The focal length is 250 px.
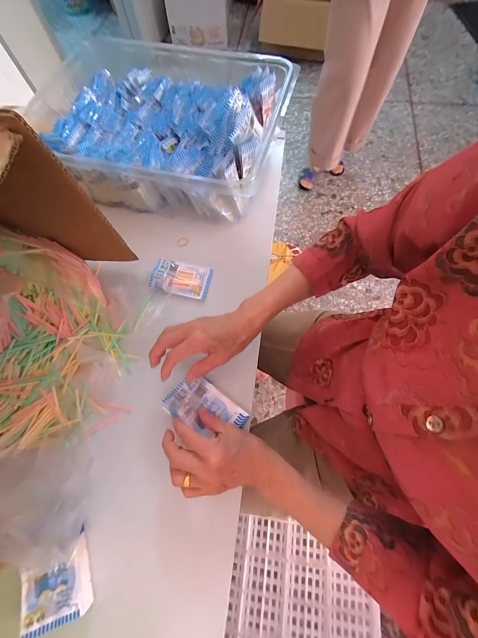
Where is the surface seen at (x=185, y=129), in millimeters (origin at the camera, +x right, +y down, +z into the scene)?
(-103, -361, 485)

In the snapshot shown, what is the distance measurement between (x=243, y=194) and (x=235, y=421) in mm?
327

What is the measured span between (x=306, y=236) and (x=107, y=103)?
3.320 feet

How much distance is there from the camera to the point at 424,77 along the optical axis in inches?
75.44

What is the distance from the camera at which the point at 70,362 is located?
1.306ft

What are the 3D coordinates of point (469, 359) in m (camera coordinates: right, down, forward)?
(0.187, 0.033, 0.206)

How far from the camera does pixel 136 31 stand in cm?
180.5

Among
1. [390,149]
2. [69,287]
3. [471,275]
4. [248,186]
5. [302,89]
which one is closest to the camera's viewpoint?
[471,275]

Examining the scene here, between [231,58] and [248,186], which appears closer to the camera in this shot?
[248,186]

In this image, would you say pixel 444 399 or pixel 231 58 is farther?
pixel 231 58

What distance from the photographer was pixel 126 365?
16.31 inches

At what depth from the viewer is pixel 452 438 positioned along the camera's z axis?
207mm

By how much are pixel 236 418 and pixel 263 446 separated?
0.174 feet

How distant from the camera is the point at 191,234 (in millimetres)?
506

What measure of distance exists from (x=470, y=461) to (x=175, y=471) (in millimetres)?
286

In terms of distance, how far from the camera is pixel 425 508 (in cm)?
21.0

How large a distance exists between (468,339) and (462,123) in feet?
7.45

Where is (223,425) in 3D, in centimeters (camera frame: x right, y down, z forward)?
(-2.0, 14.3, 34.2)

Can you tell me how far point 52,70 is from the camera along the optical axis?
0.99m

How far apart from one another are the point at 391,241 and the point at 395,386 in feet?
0.55

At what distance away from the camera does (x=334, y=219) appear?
1346 mm

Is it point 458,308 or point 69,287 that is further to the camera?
point 69,287

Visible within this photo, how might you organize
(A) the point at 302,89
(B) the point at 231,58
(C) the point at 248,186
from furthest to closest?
(A) the point at 302,89
(B) the point at 231,58
(C) the point at 248,186
